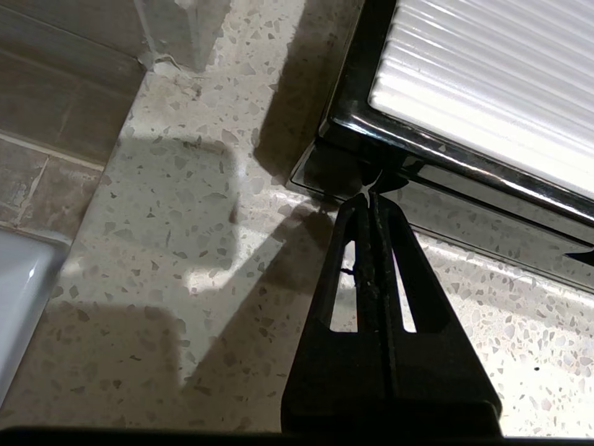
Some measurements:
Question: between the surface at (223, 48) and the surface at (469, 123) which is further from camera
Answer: The surface at (223, 48)

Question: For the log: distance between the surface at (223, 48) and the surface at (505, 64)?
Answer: 97 millimeters

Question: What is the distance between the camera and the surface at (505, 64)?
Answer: 92 millimeters

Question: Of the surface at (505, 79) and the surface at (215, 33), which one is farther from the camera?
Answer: The surface at (215, 33)

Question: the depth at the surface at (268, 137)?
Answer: 147 millimeters

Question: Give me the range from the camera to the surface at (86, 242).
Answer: 136 millimeters

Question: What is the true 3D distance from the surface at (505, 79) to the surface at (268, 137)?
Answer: 82 millimeters

